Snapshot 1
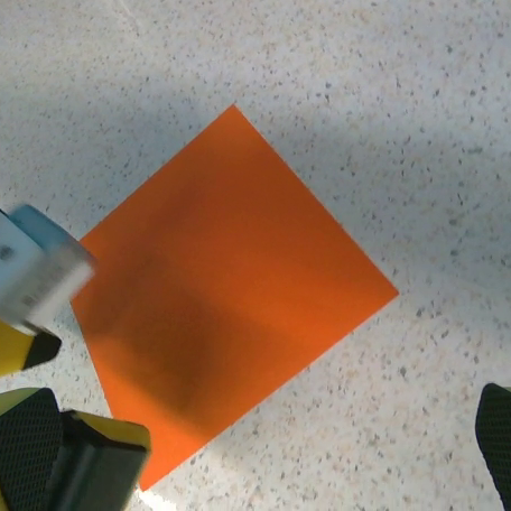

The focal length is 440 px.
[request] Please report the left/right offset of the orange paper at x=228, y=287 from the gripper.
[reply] 0.9 in to the left.
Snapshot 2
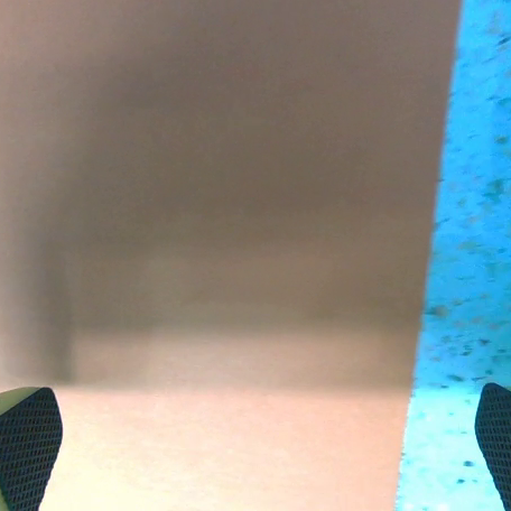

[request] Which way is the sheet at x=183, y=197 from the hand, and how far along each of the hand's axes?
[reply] 0.7 in to the left; 1.6 in up; 0.7 in forward.
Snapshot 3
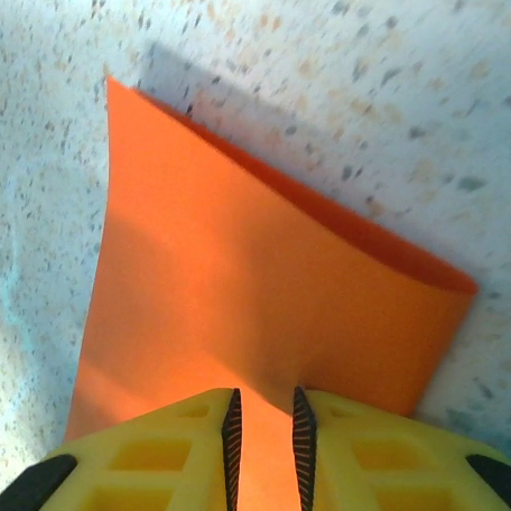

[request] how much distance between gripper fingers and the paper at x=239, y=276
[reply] Approx. 1.1 in.
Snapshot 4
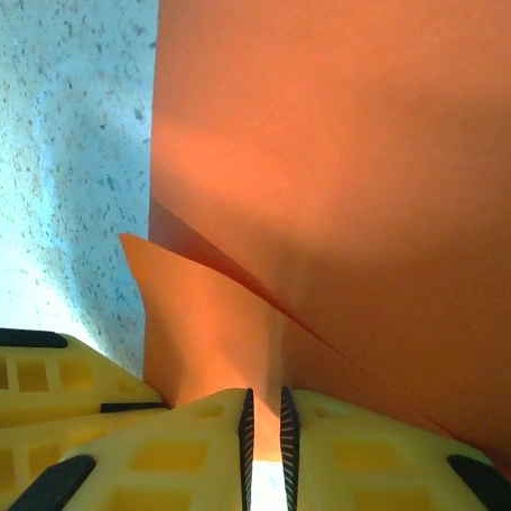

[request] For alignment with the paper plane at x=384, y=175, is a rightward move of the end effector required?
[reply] Yes.
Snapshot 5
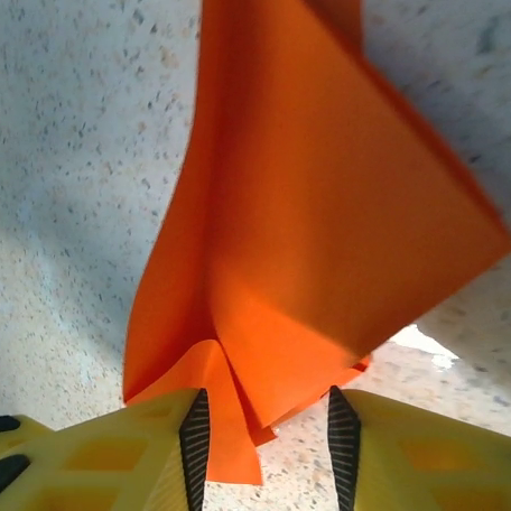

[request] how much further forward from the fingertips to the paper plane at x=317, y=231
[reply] Approx. 0.9 in.
